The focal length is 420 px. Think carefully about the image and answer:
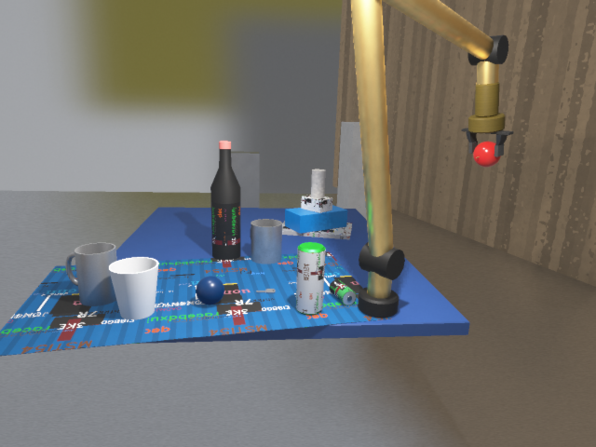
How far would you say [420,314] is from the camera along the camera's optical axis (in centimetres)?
83.7

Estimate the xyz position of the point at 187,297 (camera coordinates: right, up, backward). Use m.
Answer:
(-0.230, -0.154, -0.878)

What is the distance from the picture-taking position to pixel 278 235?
3.537 ft

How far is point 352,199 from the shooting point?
9.515 ft

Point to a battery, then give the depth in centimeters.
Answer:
(343, 292), 85.7 centimeters

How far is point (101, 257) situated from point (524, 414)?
60.96 inches

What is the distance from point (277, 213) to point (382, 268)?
0.86m

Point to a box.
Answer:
(315, 220)

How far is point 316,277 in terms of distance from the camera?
0.80 meters

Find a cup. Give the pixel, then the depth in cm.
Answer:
[135, 286], 75.5 cm

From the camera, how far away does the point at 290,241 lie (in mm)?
1271

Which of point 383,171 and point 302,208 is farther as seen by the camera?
point 302,208

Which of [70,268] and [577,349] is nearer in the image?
[70,268]

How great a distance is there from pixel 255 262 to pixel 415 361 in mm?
1110

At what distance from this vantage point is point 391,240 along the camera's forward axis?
0.79m

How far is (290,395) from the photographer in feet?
5.28

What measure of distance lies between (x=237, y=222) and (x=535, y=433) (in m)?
1.27

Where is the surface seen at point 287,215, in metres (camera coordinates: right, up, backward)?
(-0.035, 0.026, -1.365)

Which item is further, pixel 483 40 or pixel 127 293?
pixel 483 40

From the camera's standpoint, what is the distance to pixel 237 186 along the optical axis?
1069mm
